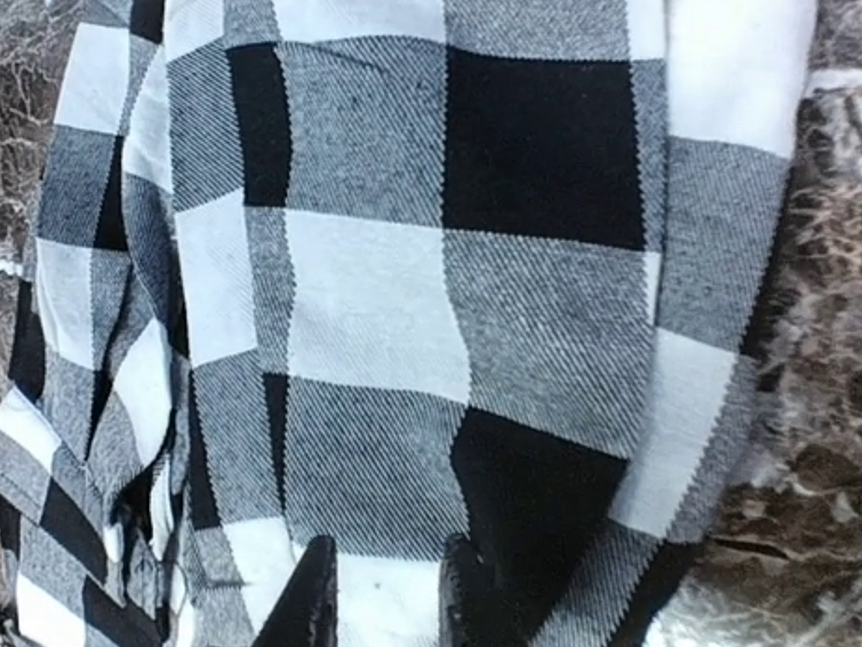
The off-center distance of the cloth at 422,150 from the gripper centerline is 7 millimetres to the right.
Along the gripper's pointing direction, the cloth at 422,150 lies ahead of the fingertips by 62 millimetres.
